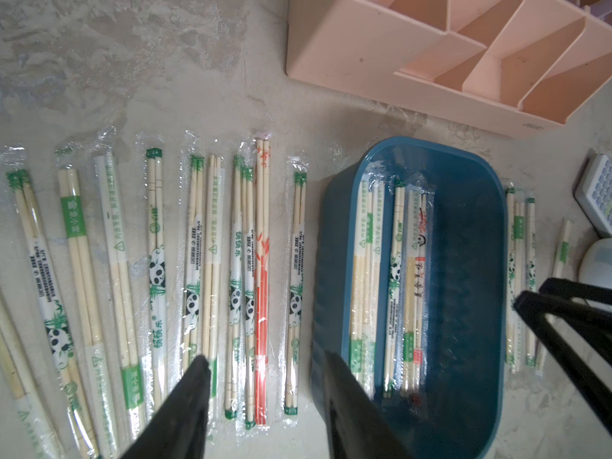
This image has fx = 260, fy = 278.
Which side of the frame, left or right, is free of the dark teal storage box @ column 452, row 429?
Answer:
Left
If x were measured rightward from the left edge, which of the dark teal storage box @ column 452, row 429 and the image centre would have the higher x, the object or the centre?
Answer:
The object
